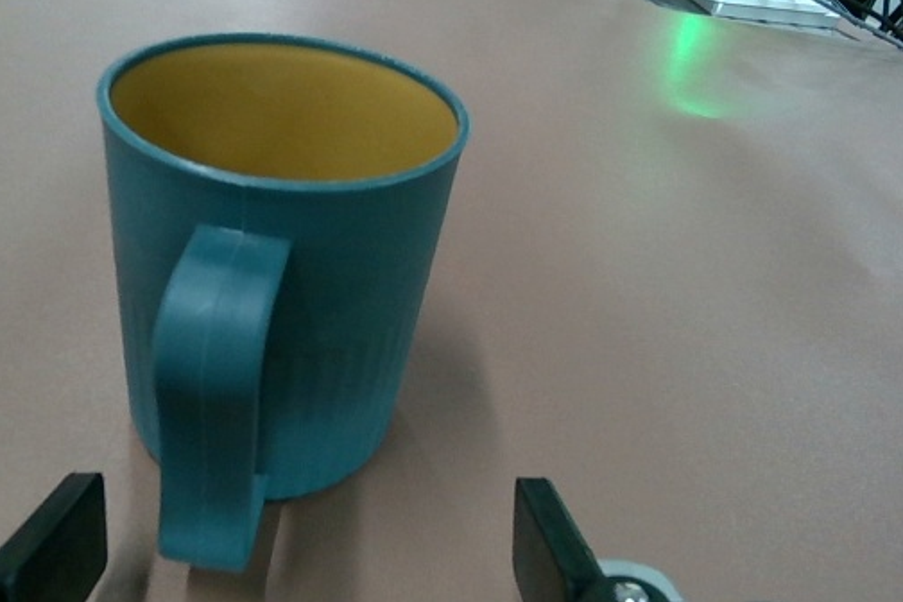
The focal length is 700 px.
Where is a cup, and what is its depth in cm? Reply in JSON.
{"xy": [289, 273], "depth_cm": 13.0}
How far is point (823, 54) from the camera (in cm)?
66.3
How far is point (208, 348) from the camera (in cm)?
11.1
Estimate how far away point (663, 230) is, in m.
0.323
